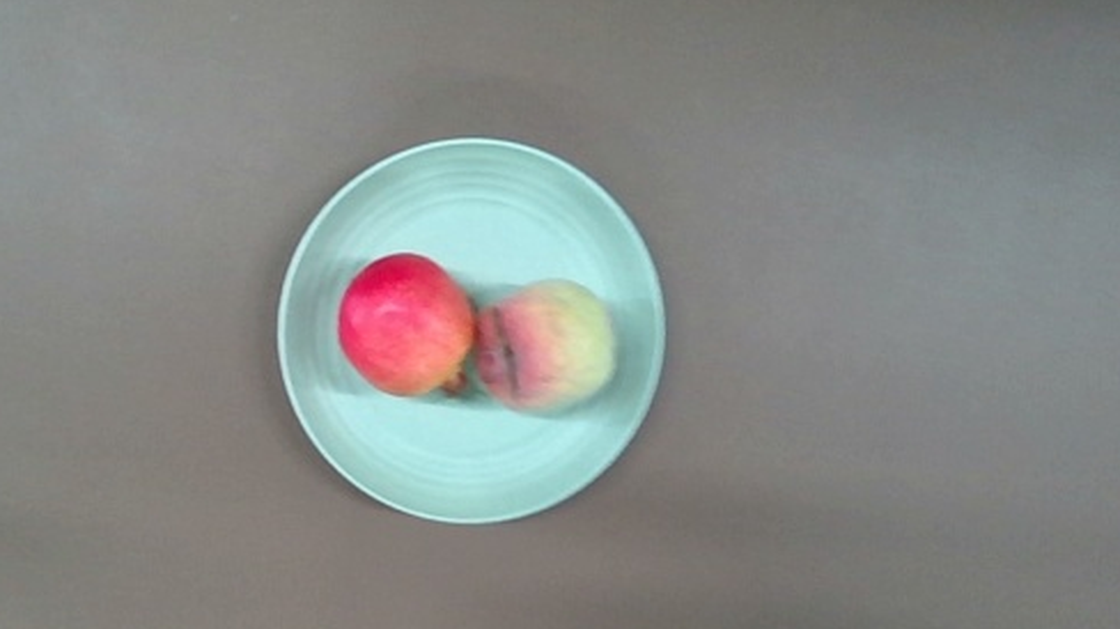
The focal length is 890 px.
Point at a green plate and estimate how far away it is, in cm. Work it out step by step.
Location: (499, 210)
Opposite edges: (278, 330), (664, 330)
Span in pixels = 664 - 278 = 386 px
True span ~ 22.7 cm
Depth = focal length * true span / span in pixels = 890 * 22.7 / 386 = 52.3 cm
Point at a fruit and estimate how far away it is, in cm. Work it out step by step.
Location: (407, 317)
Opposite edges: (406, 253), (406, 395)
Span in pixels = 395 - 253 = 142 px
True span ~ 7.9 cm
Depth = focal length * true span / span in pixels = 890 * 7.9 / 142 = 49.5 cm
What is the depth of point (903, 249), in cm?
54.3
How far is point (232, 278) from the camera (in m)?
0.541
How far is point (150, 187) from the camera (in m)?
0.531
